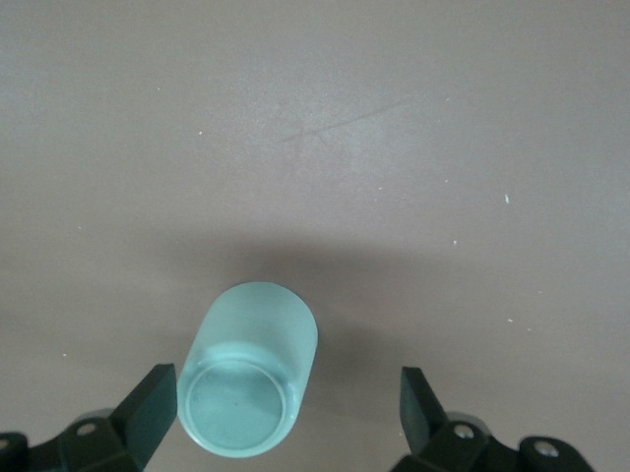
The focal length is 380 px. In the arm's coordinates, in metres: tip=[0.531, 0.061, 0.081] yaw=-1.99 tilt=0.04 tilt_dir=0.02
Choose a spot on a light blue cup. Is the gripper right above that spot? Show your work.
Light blue cup: pixel (241, 385)
Where the gripper would land: (294, 364)
Error right in the image ≈ -0.023 m
Error up in the image ≈ -0.006 m
Image right, in the arm's axes = (cos(yaw), sin(yaw)) = (cos(-1.99), sin(-1.99)) = (-0.407, -0.913)
Image up, in the arm's axes = (-sin(yaw), cos(yaw)) = (0.913, -0.407)
Move = error right × image right + error up × image up = -0.023 × (-0.407, -0.913) + (-0.006) × (0.913, -0.407) = (0.004, 0.023) m
Target = tip + move = (0.531, 0.061) + (0.004, 0.023) = (0.535, 0.084) m
Length of the move = √(0.004² + 0.023²) = 0.023 m
Lined up (within 0.02 m)? 0.023 ≥ 0.02, so no
